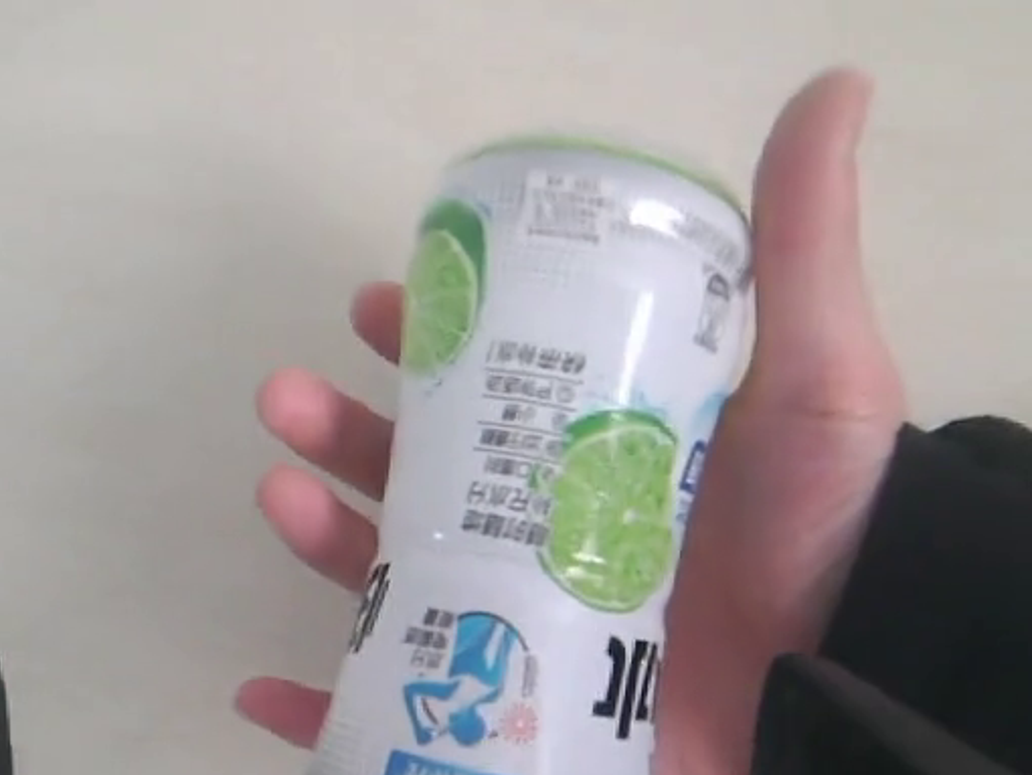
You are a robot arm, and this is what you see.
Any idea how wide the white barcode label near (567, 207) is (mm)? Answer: about 13 mm
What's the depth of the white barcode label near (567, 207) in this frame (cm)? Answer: about 15.0 cm
